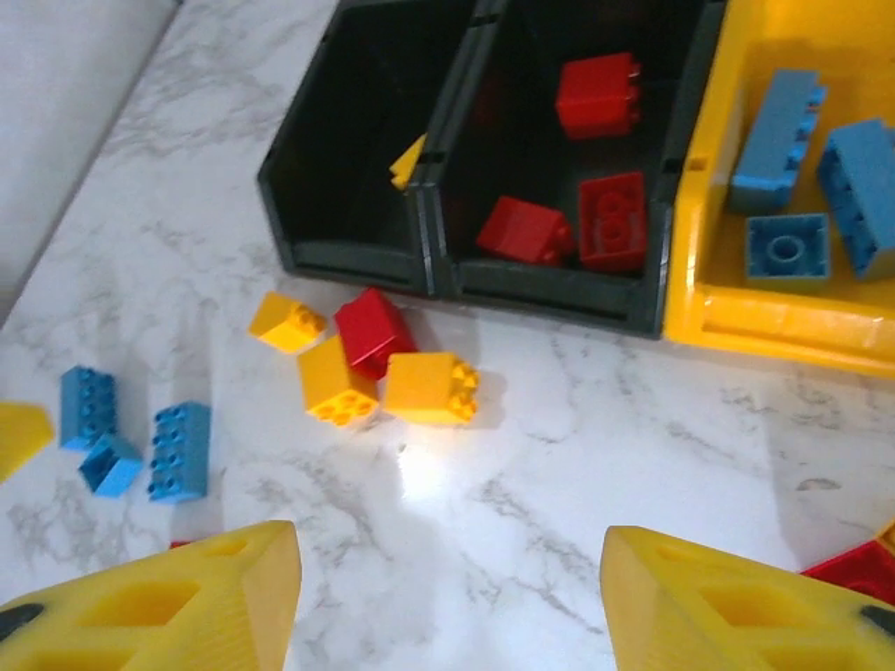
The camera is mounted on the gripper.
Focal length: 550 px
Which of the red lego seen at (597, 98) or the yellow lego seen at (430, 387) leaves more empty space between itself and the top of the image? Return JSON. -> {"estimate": "the yellow lego"}
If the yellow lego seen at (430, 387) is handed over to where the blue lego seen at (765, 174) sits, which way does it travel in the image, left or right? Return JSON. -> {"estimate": "right"}
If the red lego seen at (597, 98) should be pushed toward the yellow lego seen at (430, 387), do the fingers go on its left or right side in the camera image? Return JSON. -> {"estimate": "right"}
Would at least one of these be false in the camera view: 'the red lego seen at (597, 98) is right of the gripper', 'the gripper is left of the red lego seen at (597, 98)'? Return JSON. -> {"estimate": "no"}
